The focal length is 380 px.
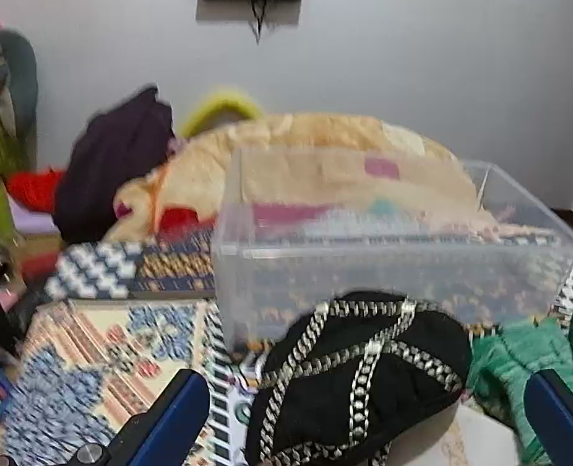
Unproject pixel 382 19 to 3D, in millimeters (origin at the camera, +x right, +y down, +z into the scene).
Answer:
(357, -918, 1404)

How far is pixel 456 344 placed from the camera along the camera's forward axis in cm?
15.0

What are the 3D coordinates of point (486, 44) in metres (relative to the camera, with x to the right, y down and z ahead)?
(0.886, -0.922, 1.464)

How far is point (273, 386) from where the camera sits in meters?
0.165

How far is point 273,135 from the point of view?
84.5cm

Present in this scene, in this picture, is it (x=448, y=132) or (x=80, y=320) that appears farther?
(x=448, y=132)

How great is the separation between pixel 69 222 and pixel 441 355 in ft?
2.713

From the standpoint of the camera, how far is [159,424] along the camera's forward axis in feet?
0.272

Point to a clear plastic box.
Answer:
[398,261]

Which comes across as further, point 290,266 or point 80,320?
point 80,320

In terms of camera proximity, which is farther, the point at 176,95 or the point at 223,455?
the point at 176,95

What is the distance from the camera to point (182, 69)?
1.444 meters

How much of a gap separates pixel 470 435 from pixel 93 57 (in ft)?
5.722

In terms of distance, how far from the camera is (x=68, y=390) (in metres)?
0.197

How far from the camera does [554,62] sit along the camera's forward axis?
4.911 feet

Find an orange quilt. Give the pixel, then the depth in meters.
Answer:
(317,132), 0.852 meters

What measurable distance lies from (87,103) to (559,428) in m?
1.789

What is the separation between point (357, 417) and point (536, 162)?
223.6 centimetres

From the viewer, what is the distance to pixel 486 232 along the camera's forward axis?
35.2 cm
